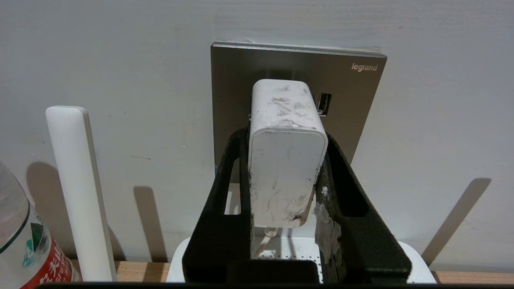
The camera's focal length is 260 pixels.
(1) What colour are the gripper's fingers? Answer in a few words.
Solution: Black
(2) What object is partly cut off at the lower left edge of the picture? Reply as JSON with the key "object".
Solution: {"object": "bottle"}
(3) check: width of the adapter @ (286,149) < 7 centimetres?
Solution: Yes.
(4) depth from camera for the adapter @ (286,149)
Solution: 10.0 centimetres.
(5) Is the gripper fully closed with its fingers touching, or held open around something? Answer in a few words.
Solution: Held open around something
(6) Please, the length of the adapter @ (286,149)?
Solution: 7.1 centimetres.
